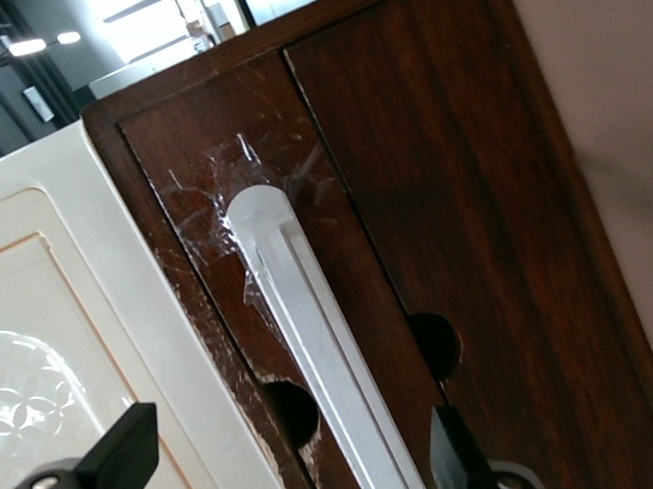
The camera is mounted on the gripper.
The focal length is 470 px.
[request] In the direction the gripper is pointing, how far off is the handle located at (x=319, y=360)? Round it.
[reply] Around 0.03 meters to go.
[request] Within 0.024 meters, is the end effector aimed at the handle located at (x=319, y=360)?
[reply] Yes
